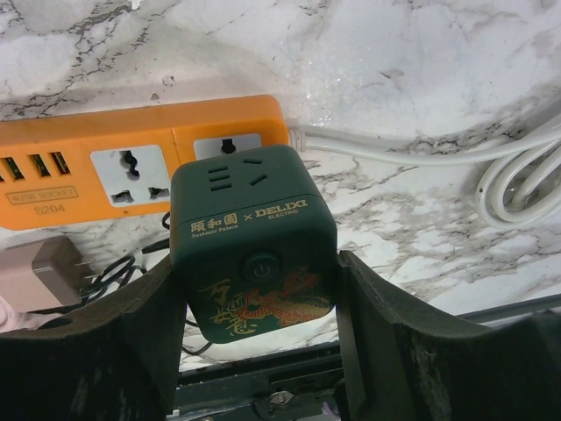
Which of the dark green socket cube at (254,230) or the orange power strip does not have the other one to its left, from the camera's view?
the orange power strip
If the orange power strip were in the middle of the frame, which direction, left or right, would the camera turn to put the dark green socket cube at (254,230) there instead?
right
